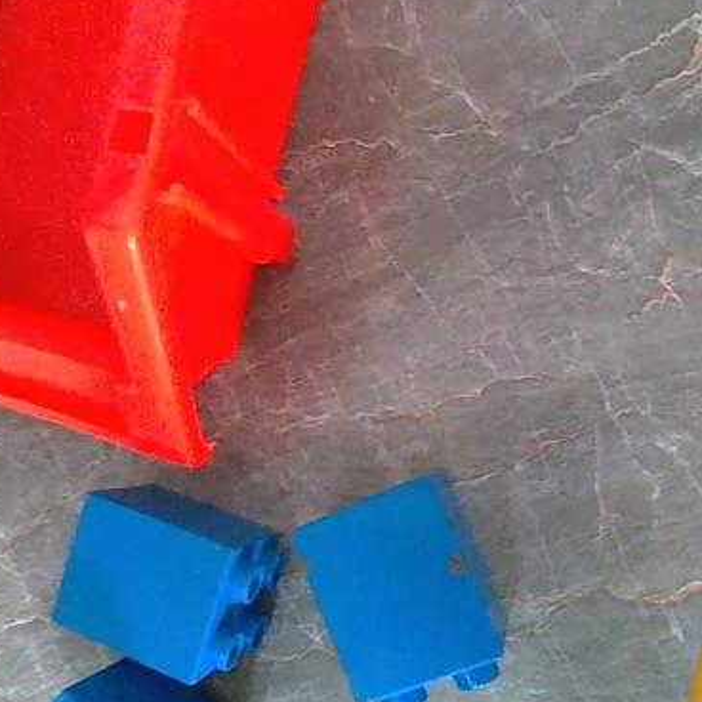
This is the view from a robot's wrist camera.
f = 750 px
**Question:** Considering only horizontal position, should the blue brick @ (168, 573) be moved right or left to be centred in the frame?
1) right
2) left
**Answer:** 1

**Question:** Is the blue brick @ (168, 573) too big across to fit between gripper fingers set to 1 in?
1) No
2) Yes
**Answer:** 2

